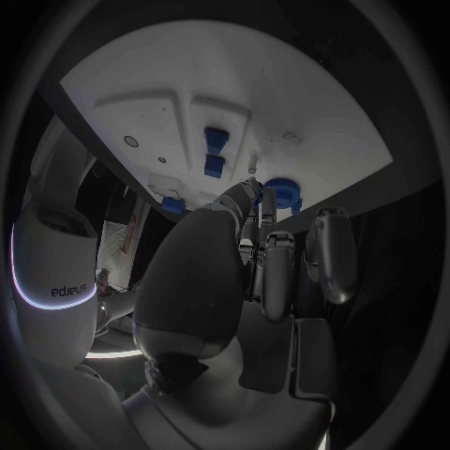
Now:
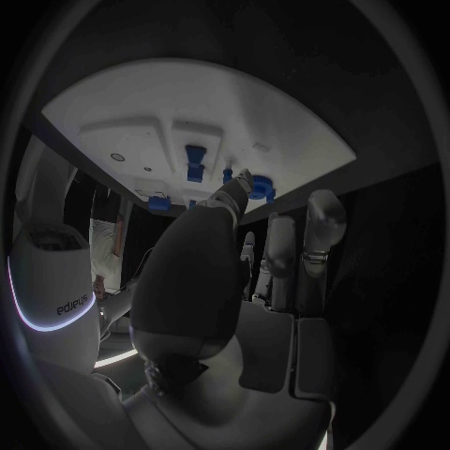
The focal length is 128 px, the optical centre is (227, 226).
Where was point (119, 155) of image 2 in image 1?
[133, 138]
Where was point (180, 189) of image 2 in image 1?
[196, 192]
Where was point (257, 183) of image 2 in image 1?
[284, 187]
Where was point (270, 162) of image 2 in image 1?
[299, 161]
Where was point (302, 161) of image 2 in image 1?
[335, 162]
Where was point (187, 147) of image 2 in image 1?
[207, 130]
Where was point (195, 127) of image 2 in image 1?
[217, 104]
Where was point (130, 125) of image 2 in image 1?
[146, 98]
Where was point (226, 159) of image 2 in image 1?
[250, 153]
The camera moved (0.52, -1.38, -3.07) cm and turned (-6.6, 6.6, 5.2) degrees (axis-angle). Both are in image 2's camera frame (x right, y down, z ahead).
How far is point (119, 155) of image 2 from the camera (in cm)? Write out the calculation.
In image 1: (133, 138)
Lens distortion: too large to triangulate
Depth by eye ≈ 13.0 cm
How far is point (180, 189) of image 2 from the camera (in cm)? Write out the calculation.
In image 1: (196, 192)
Lens distortion: too large to triangulate
Depth by eye ≈ 28.3 cm
